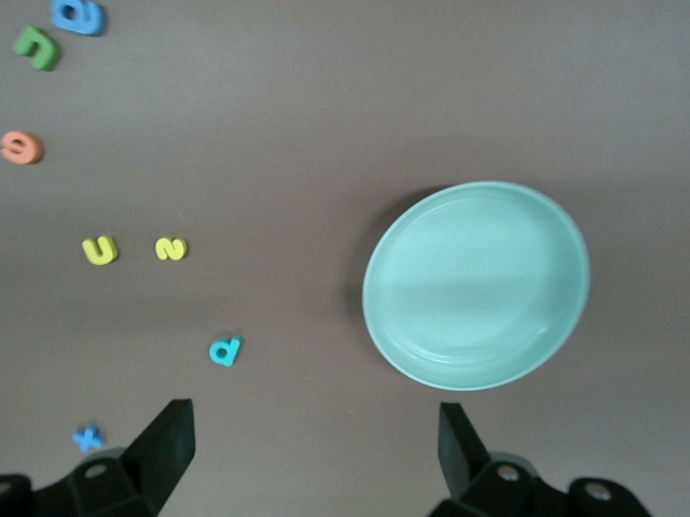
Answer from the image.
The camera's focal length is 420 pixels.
Q1. The blue plate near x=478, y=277 is how far from the camera (millimetres)? Return JSON.
A1. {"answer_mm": 381}

Q2. wrist cam says up or down from the gripper's centerline for the blue plate? Return JSON.
A2. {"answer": "up"}

Q3. Horizontal alignment with the blue plate requires moving which way, left or right? Return JSON.
A3. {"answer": "right"}

